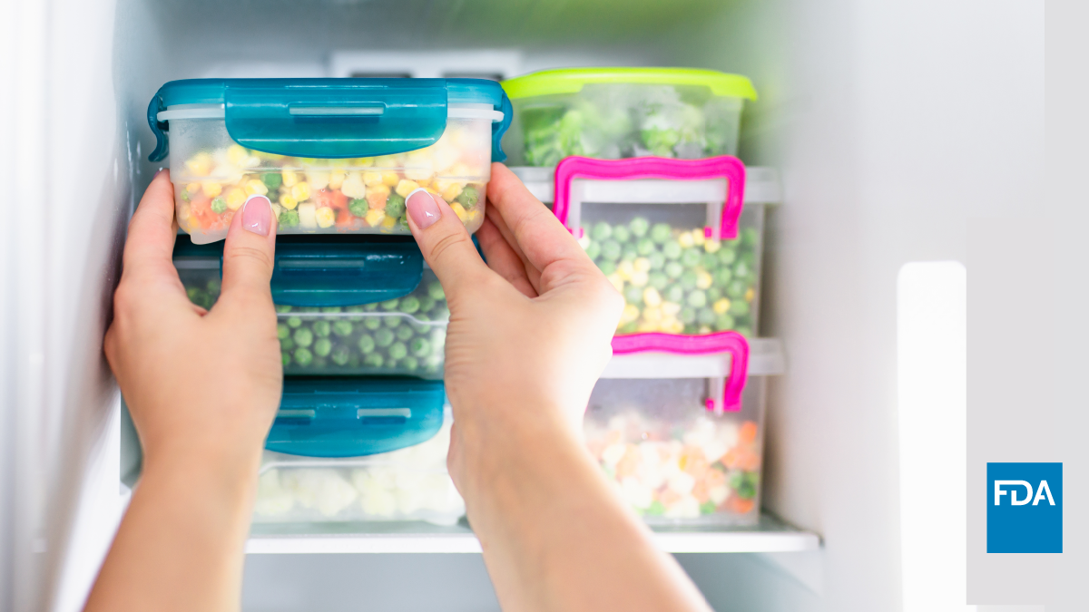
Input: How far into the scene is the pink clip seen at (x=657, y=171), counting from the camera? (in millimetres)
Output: I'd say 460 mm.
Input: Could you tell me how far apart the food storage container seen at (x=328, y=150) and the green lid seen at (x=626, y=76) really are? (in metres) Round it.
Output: 0.16 m
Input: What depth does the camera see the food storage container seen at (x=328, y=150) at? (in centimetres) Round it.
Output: Close to 41 cm.
